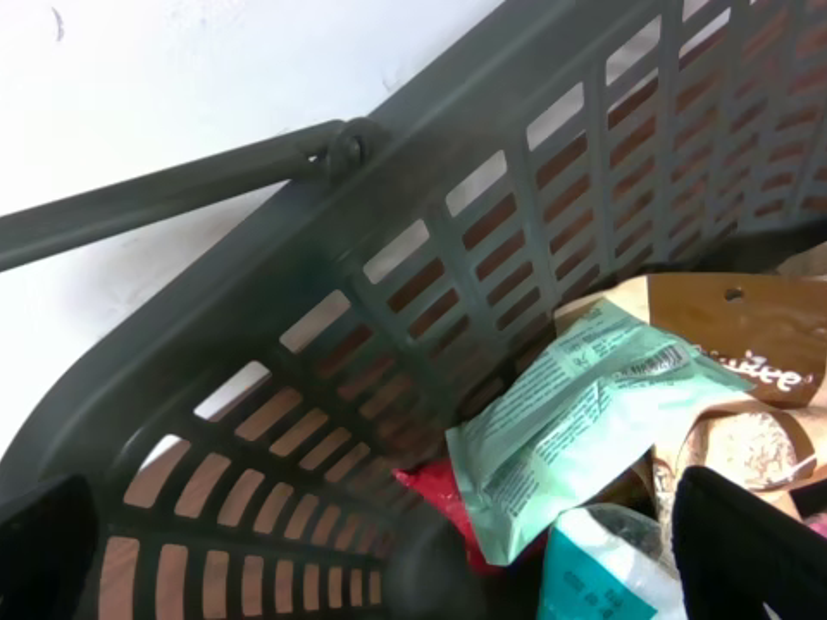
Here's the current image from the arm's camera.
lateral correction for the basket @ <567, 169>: Right
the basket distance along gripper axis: 5.5 inches
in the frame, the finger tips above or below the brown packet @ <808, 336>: Below
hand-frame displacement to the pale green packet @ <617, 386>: Right: 4.3 inches, down: 2.3 inches and forward: 4.9 inches
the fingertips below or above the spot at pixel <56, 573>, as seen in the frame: Above
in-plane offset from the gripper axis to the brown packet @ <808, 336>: Right: 7.5 inches and down: 1.6 inches
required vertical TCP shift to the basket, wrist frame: Up: 1.1 inches
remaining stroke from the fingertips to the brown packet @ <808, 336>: 5.3 inches
